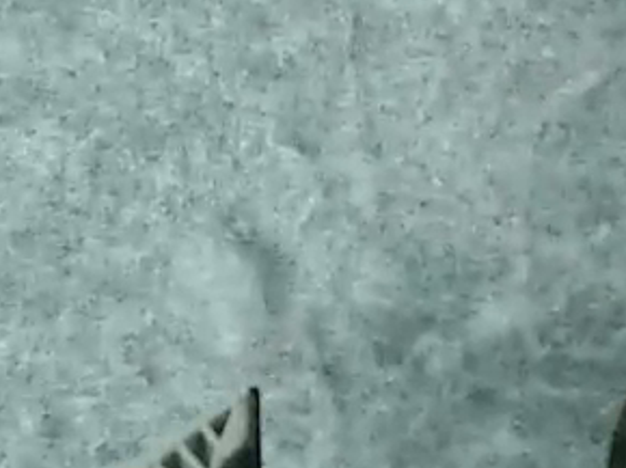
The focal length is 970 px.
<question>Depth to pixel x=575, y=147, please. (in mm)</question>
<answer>About 175 millimetres.</answer>
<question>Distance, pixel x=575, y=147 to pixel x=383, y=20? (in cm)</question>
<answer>About 4.2 centimetres.</answer>
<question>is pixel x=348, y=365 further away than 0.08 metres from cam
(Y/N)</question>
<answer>Y.</answer>
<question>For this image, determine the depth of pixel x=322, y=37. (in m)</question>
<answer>About 0.179 metres.</answer>
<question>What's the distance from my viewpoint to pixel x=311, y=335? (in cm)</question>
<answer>About 17.0 centimetres.</answer>
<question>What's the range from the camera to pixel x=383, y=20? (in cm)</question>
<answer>About 18.0 centimetres.</answer>
